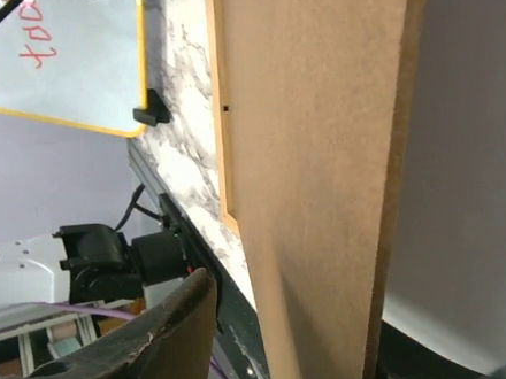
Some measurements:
- Which way is the board @ x=320, y=33 from the gripper, left or right?
- Right
- What's the depth of the board @ x=320, y=33 in this frame? Roughly is fine.
- 9cm
